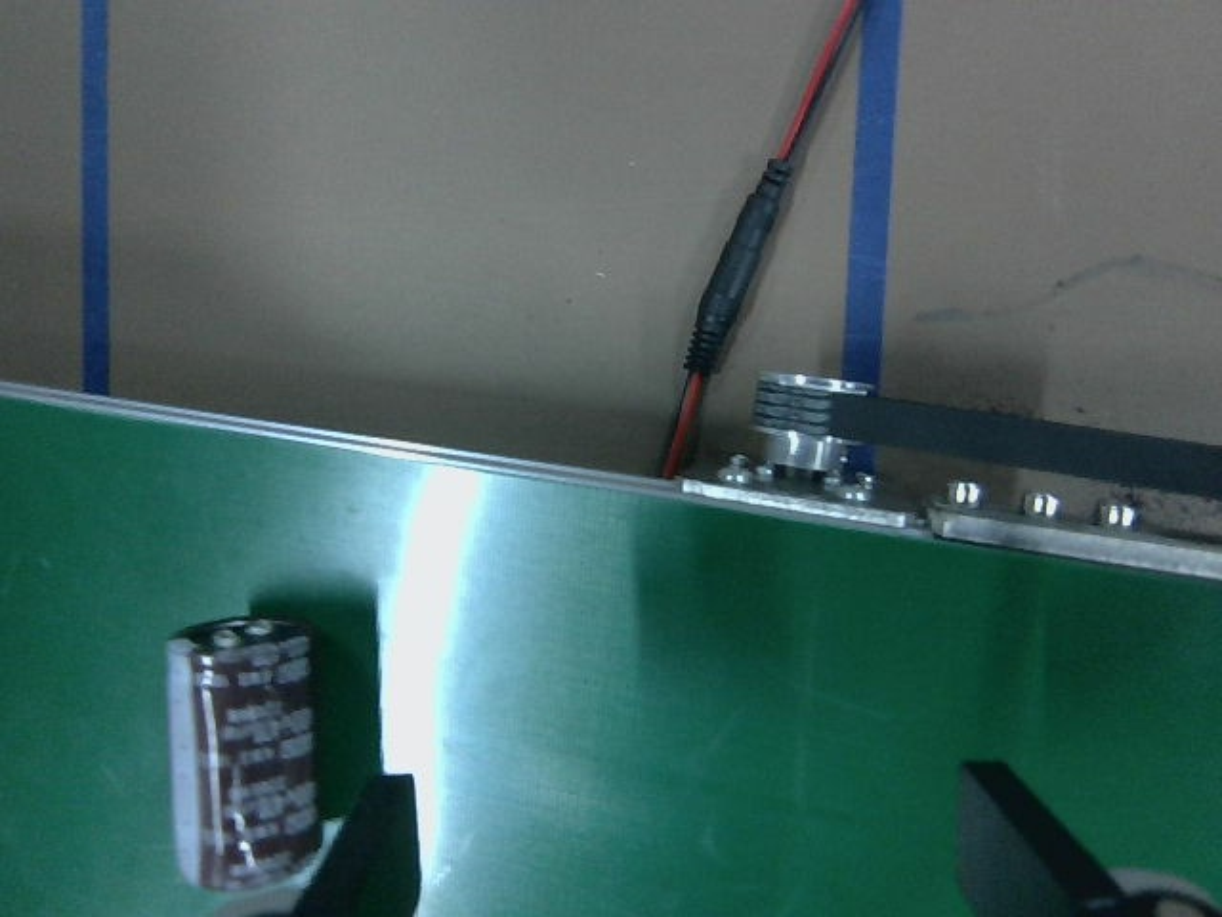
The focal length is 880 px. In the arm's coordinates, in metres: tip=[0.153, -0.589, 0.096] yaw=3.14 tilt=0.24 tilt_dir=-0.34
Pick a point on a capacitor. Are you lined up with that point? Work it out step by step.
Capacitor: pixel (249, 830)
Going straight down, the gripper lands at: (701, 736)
Gap right in the image ≈ -0.098 m
Gap up in the image ≈ -0.022 m
Image right, in the arm's axes = (cos(yaw), sin(yaw)) = (cos(3.14), sin(3.14)) = (-1.000, 0.002)
Image up, in the arm's axes = (-sin(yaw), cos(yaw)) = (-0.002, -1.000)
Move = gap right · image right + gap up · image up = -0.098 · (-1.000, 0.002) + (-0.022) · (-0.002, -1.000) = (0.098, 0.022) m
Target = tip + move = (0.153, -0.589) + (0.098, 0.022) = (0.251, -0.567) m
Length of the move = √(0.098² + 0.022²) = 0.100 m
Lined up (within 0.02 m)? 0.100 ≥ 0.02, so no
